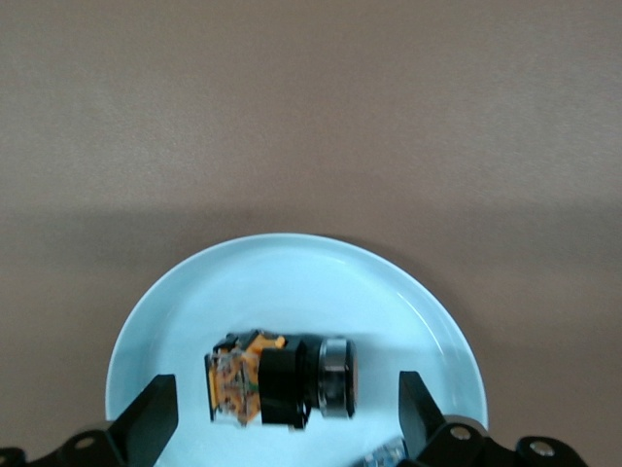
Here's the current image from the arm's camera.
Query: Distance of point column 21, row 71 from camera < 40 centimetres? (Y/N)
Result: Y
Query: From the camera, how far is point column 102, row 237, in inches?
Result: roughly 7.9 inches
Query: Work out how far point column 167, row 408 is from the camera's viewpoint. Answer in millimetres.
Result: roughly 142 millimetres
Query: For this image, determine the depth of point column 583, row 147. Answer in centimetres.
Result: roughly 17.1 centimetres
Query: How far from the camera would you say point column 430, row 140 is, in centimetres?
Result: roughly 17.7 centimetres
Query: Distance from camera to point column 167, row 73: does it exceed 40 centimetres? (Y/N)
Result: N
